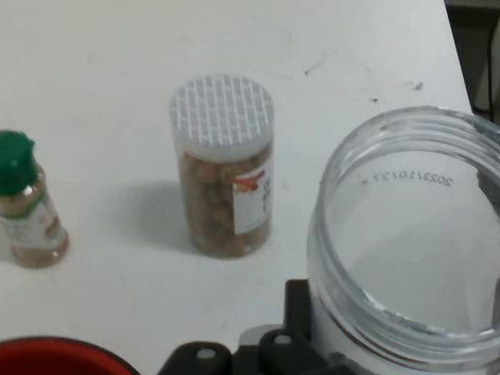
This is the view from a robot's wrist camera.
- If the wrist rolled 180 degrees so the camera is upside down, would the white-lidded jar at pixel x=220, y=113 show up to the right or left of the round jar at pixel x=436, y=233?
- Right.
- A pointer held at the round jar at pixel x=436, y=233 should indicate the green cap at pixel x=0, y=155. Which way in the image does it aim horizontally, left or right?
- Left.
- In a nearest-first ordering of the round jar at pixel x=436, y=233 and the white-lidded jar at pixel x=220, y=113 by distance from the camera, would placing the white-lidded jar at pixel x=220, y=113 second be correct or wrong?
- Correct.
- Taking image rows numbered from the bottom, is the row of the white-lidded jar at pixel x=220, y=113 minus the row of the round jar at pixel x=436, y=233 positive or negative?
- Positive.
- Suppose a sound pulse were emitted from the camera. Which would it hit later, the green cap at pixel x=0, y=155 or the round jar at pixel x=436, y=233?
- The green cap.
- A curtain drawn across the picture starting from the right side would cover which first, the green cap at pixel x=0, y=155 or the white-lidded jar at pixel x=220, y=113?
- The white-lidded jar.
